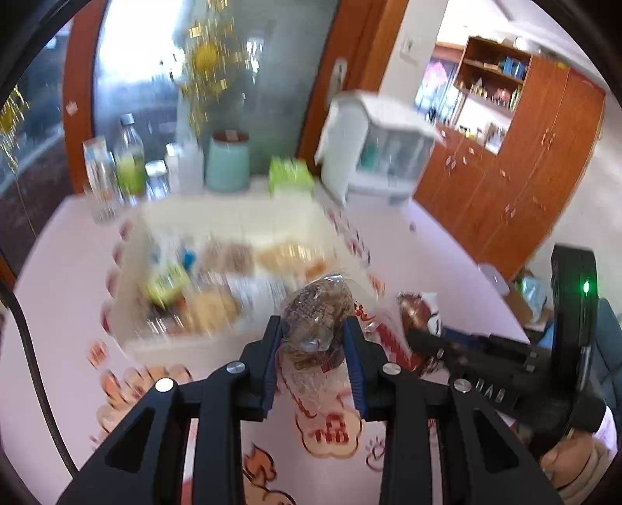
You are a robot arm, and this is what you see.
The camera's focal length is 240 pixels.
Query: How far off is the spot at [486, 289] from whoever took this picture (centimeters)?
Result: ~53.0 cm
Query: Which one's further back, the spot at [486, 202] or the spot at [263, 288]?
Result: the spot at [486, 202]
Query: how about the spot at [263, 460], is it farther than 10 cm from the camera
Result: yes
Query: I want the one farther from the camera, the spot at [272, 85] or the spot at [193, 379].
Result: the spot at [272, 85]
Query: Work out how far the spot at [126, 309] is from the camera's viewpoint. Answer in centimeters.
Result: ~22.1 cm
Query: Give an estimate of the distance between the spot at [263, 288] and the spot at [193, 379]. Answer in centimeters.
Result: ~14.6 cm
